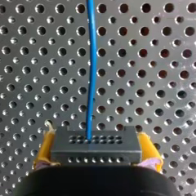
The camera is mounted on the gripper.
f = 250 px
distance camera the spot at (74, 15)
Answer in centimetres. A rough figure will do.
Approximately 24 centimetres.

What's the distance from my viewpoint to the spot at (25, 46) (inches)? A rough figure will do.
Roughly 10 inches from the viewpoint.

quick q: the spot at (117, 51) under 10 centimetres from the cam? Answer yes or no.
No

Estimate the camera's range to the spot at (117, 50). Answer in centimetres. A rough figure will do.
Close to 24 centimetres.

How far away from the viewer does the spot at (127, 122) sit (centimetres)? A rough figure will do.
Around 27 centimetres.

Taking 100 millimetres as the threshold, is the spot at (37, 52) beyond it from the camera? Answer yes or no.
Yes

